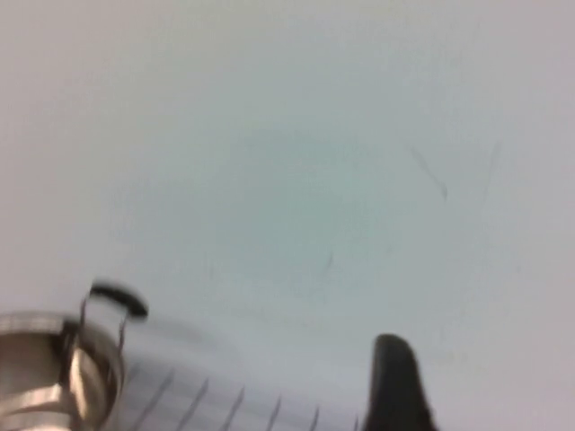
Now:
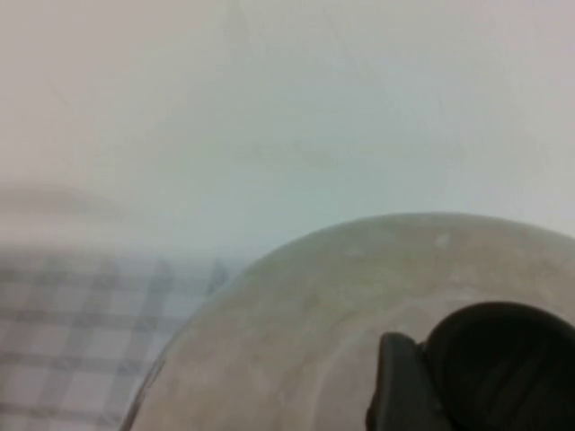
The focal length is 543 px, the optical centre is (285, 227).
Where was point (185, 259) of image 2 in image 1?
[254, 378]
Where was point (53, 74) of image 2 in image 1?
[206, 250]
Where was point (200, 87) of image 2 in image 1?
[292, 273]
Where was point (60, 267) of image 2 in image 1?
[168, 367]
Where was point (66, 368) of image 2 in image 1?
out of view
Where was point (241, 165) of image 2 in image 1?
[306, 322]
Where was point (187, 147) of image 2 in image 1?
[275, 305]
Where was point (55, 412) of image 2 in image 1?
out of view
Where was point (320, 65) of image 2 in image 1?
[367, 275]
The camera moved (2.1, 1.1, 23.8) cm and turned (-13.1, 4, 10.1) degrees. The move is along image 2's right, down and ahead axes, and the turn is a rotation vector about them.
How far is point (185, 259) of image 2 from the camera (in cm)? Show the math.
Match in image 1: (254, 378)
Lens distortion: small
Corrected for the turn = (254, 378) rotated by (13.1, -4, -10.1) degrees = (233, 257)
Shift in x = 233 - 185 = 48 px
Pixels from centre = 233 - 285 = -52 px
Depth = (focal length * move right - pixels from centre * move ahead) / shift = (543 * 2.1 - (-52) * 23.8) / 48 = (1140.3 - (-1237.6)) / 48 = 2377.9 / 48 = 49.5 cm
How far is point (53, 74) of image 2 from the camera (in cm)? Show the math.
Match in image 1: (206, 250)
Lens distortion: small
Corrected for the turn = (206, 250) rotated by (13.1, -4, -10.1) degrees = (160, 142)
Shift in x = 160 - 53 = 107 px
Pixels from centre = 160 - 285 = -125 px
Depth = (focal length * move right - pixels from centre * move ahead) / shift = (543 * 2.1 - (-125) * 23.8) / 107 = (1140.3 - (-2975)) / 107 = 4115.3 / 107 = 38.5 cm
